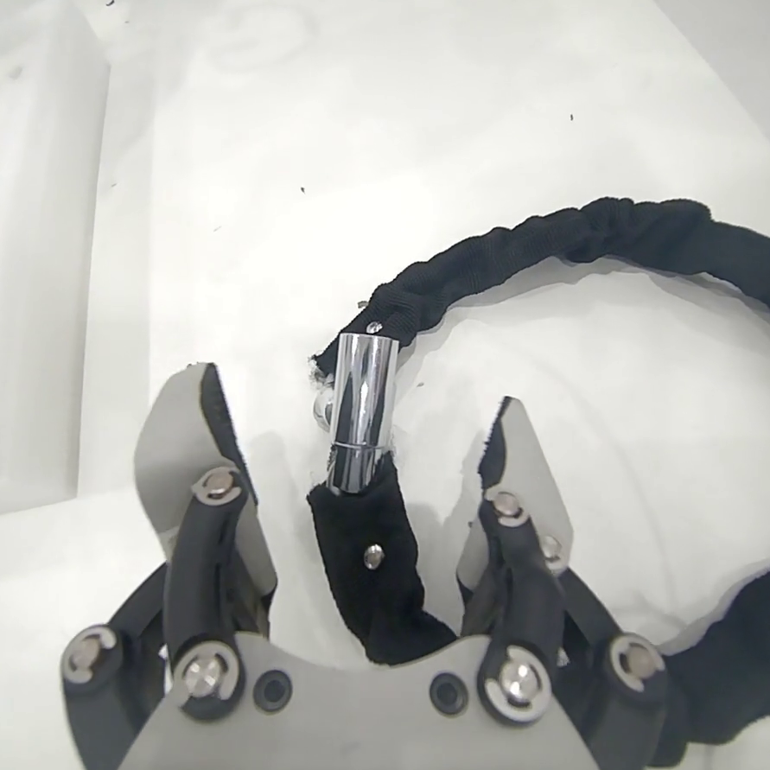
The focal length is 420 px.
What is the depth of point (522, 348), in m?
0.160
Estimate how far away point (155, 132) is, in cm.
23.5
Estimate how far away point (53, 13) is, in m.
0.226
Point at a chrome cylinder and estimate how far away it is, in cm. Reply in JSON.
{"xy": [360, 409], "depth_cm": 11.5}
